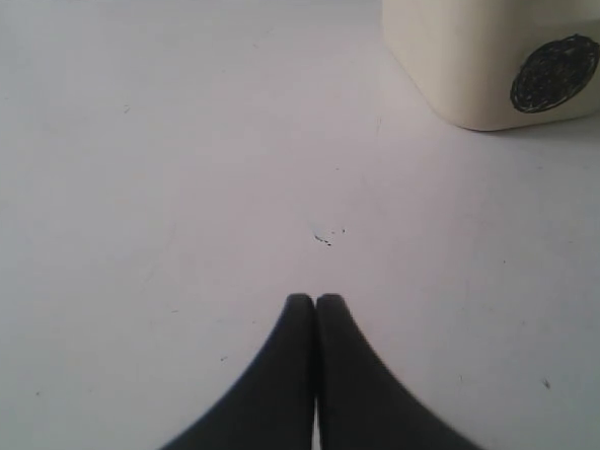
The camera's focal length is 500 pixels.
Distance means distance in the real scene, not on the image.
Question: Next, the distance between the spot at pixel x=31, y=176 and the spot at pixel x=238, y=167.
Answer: About 164 millimeters, straight-line.

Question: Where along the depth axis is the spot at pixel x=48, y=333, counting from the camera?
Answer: Maybe 288 millimeters.

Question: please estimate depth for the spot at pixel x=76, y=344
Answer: Somewhere near 282 millimeters.

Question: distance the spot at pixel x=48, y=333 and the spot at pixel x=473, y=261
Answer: Somewhere around 252 millimeters.

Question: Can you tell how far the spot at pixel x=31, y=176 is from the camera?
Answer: Around 402 millimeters.

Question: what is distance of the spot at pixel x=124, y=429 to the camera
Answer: About 245 millimeters from the camera.

